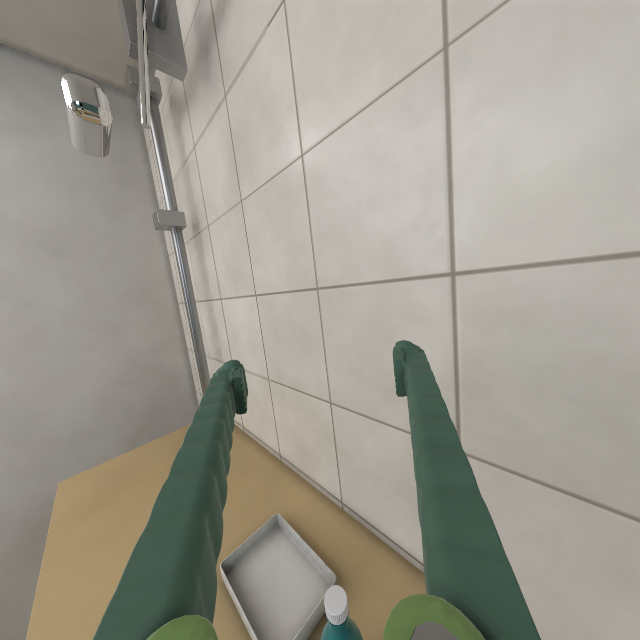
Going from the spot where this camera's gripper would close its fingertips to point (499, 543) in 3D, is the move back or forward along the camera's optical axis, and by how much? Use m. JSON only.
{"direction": "back", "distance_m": 0.174}

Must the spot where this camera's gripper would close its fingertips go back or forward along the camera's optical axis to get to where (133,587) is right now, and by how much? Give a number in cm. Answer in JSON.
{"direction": "back", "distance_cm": 17.4}

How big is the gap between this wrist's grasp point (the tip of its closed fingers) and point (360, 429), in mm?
396

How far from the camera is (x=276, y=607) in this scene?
18.30 inches

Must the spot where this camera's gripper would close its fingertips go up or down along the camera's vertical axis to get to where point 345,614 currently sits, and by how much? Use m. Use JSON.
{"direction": "down", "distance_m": 0.342}

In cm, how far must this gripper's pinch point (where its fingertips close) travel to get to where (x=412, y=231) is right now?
29.3

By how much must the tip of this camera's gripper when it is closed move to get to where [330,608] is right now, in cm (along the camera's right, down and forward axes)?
(1.5, 33.6, 8.2)

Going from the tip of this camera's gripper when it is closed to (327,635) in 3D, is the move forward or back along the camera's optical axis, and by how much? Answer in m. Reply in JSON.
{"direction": "forward", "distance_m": 0.093}

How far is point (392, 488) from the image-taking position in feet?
1.685

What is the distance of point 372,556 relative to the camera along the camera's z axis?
535mm

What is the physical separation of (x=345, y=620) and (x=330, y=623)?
0.020m

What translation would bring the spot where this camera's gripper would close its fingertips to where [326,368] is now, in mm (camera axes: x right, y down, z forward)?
(17, 76, 368)

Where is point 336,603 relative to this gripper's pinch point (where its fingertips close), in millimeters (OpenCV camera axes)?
(23, 334, 86)

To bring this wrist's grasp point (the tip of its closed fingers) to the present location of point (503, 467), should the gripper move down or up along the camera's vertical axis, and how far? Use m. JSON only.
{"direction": "down", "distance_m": 0.175}

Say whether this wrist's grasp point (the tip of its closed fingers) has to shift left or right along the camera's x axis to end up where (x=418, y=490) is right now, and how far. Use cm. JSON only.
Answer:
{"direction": "right", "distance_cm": 3.4}

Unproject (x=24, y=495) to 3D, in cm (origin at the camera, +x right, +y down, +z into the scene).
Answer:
(-137.2, 81.5, 108.0)

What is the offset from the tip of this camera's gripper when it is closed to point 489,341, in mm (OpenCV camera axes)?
(245, -18, 108)

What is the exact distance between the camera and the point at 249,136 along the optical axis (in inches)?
25.63

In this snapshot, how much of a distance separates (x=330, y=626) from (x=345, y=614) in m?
0.034

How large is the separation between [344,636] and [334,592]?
48 mm
